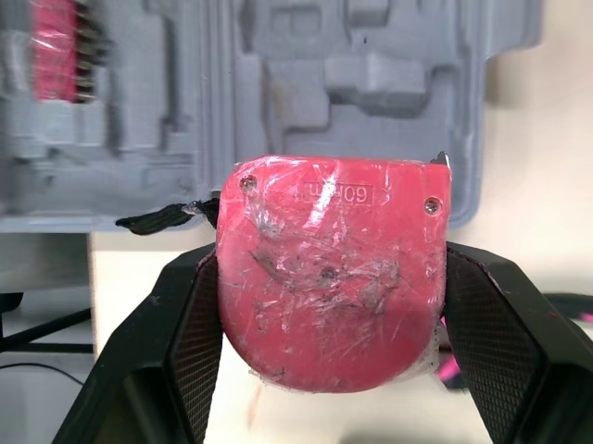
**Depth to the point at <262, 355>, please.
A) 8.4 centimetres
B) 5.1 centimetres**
A

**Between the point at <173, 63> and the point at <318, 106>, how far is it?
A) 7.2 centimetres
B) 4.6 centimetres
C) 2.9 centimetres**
A

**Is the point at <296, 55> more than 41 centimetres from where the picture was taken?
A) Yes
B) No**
B

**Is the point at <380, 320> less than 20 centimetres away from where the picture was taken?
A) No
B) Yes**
B

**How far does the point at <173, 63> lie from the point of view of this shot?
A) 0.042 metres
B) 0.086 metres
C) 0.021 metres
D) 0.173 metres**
D

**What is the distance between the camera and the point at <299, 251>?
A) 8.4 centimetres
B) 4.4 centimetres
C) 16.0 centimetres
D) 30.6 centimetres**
A

